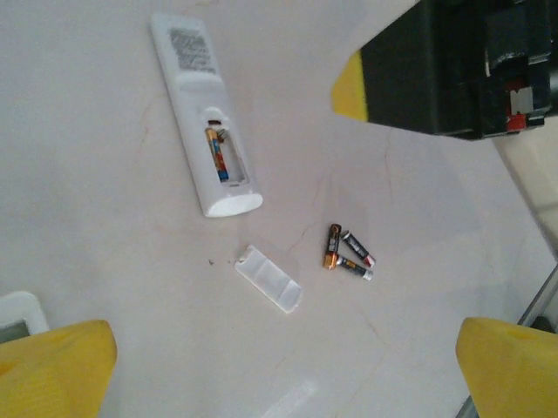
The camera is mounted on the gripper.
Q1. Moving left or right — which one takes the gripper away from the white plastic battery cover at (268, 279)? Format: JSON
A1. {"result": "right"}

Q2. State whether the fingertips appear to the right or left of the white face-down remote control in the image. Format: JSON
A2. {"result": "right"}

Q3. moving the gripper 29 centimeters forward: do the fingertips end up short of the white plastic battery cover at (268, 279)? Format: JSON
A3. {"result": false}

